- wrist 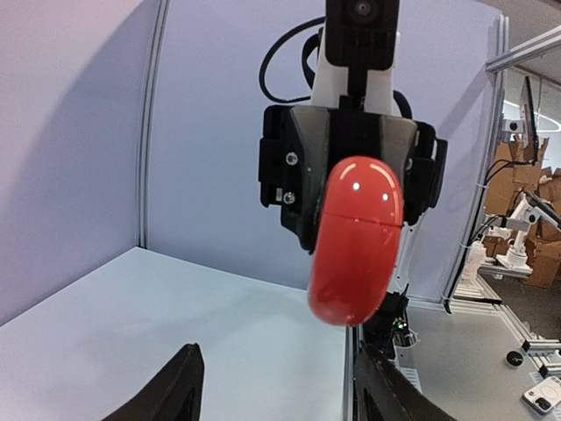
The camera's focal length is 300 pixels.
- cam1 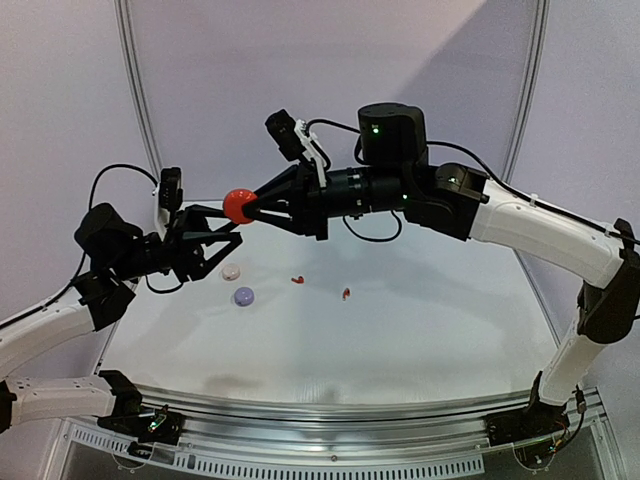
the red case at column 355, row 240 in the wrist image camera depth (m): 0.067
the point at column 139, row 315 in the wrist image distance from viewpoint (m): 0.600
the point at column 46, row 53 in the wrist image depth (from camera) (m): 0.445
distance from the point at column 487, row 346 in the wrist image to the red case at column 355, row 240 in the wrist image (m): 0.838
